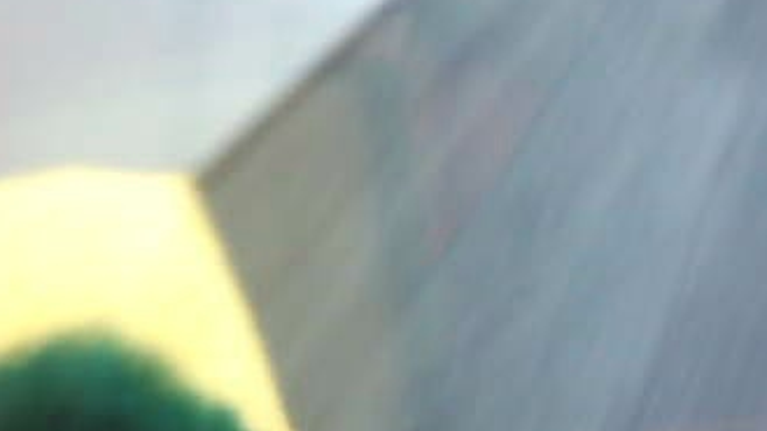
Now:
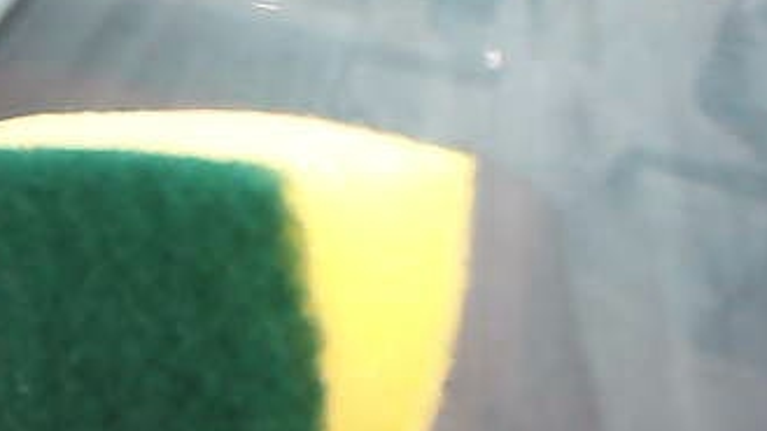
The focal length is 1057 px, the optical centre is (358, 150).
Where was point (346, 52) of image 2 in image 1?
[733, 121]
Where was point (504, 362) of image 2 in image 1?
out of view
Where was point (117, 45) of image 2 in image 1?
[486, 56]
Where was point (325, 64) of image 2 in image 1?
[707, 129]
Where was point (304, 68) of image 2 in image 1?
[683, 128]
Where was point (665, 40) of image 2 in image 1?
out of view
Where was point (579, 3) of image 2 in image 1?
out of view
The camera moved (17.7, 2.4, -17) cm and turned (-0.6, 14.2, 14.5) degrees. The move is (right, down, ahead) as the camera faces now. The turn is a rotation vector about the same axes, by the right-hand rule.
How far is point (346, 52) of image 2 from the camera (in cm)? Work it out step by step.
Same point in image 1: (733, 121)
Lens distortion: small
Without the rotation = (733, 121) rotated by (0.6, -14.2, -14.5) degrees = (440, 56)
Disparity in x = 440 - 346 = 94 px
Pixels from centre = 440 - 358 = 82 px
Depth = (focal length * move right - pixels from centre * move ahead) / disparity = (1057 * 17.7 - 82 * (-17)) / 94 = (18708.9 - (-1394)) / 94 = 20102.9 / 94 = 213.9 cm
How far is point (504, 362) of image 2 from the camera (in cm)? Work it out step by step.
Same point in image 1: out of view, so can't triangulate
Estimated depth: about 159.9 cm
